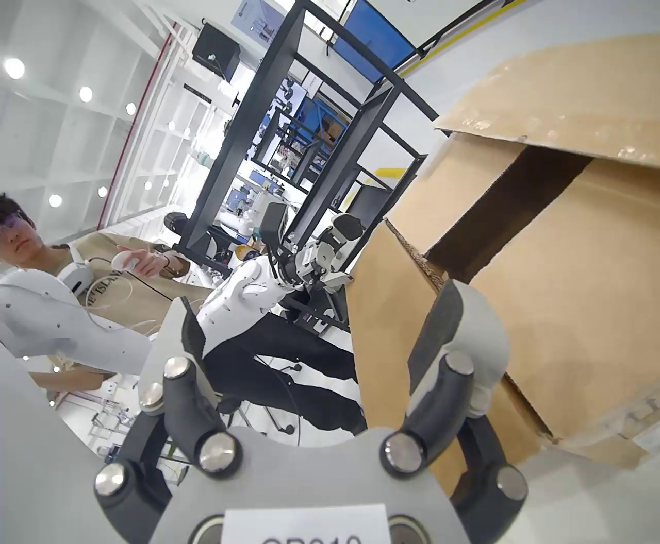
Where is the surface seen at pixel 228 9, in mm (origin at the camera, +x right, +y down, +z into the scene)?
(-1034, -3041, 2607)

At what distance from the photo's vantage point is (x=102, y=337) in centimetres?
46.9

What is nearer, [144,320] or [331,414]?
[144,320]

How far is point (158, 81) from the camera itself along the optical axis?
4140 mm

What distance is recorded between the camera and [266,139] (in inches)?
58.40

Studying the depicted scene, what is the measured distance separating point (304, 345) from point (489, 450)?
90.8 centimetres

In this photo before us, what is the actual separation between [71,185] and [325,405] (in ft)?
18.705

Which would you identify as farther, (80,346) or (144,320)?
(144,320)

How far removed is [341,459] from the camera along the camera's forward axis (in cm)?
5.9

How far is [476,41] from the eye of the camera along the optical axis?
1.882m

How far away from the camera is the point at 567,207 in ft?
0.501

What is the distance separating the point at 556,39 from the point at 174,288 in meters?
2.265

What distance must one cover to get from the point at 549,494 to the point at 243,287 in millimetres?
510

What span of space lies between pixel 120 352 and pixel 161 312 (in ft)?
0.759

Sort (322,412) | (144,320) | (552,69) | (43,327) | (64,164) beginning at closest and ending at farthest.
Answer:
1. (552,69)
2. (43,327)
3. (144,320)
4. (322,412)
5. (64,164)

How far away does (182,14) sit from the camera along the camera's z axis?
8.787ft

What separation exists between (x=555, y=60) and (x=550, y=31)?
6.451 ft

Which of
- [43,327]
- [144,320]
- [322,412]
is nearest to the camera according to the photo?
[43,327]

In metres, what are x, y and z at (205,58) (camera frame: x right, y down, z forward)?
(-1.390, -2.626, 2.872)

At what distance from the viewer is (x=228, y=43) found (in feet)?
9.122

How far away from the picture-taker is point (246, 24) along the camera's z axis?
2694 millimetres

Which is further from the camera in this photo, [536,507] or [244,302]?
[244,302]

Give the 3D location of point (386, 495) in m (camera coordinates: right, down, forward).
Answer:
(0.015, 0.050, 0.054)
